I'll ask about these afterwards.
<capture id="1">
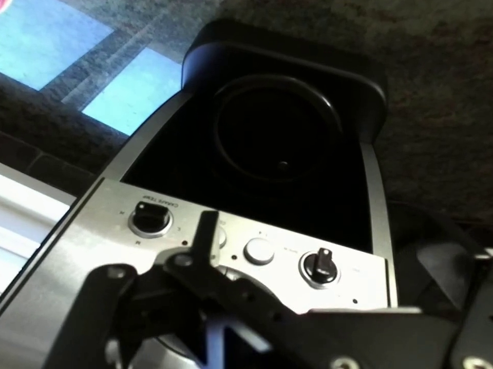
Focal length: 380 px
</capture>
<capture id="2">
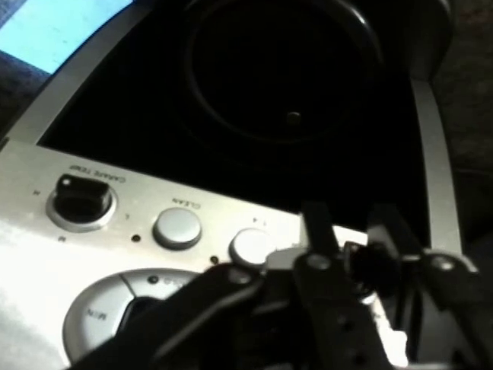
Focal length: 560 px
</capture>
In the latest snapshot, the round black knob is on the left.
